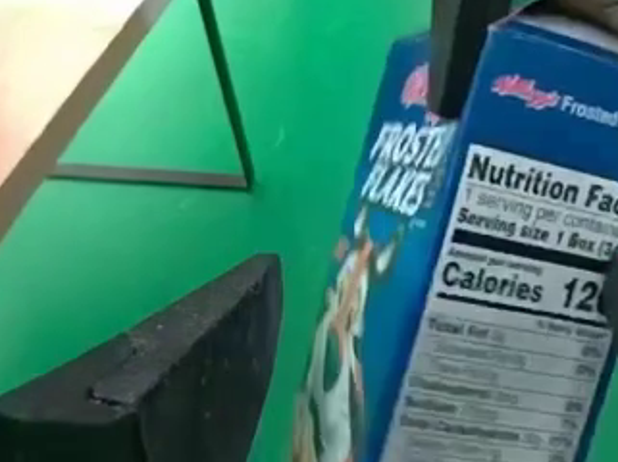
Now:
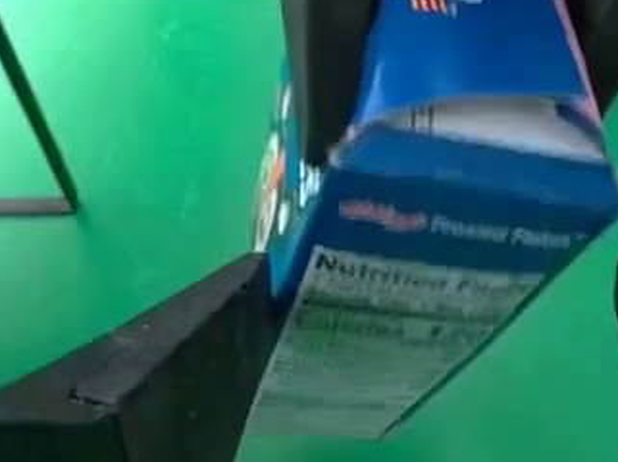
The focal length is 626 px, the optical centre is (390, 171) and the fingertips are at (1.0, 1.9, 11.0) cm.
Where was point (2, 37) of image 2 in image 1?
[216, 31]
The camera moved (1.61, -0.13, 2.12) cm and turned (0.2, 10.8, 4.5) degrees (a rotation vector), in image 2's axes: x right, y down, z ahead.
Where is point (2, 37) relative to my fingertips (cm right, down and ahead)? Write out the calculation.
Same point in image 1: (216, 31)
Lens distortion: small
Corrected for the turn = (216, 31) rotated by (-0.2, -10.8, -4.5) degrees = (69, 43)
Shift in x = 69 - 2 = 67 px
Pixels from centre = 69 - 390 = -321 px
Depth = (focal length · move right - pixels from centre · move ahead) / shift = (626 · 1.61 - (-321) · 2.12) / 67 = (1007.86 - (-680.52)) / 67 = 1688.38 / 67 = 25.2 cm
Right of the camera ≈ -15.8 cm
Down from the camera ≈ -5.5 cm
Offset = (right, down, depth) - fingertips = (-15.8, -5.5, 25.2) - (1.0, 1.9, 11.0) = (-16.8, -7.4, 14.2) cm
Between the fingers? no
